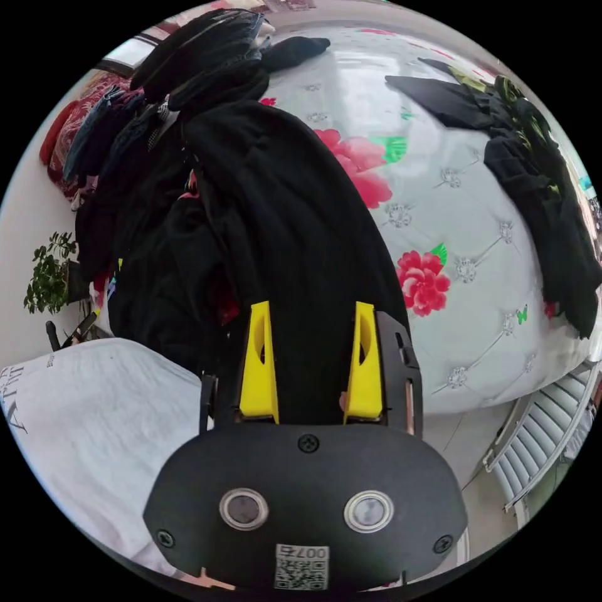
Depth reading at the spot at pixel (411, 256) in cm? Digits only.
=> 19.3
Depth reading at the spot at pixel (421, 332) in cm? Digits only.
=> 19.2
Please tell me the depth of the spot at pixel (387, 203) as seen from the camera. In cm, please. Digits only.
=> 19.5
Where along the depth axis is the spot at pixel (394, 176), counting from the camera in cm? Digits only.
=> 18.8
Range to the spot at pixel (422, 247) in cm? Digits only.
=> 18.8
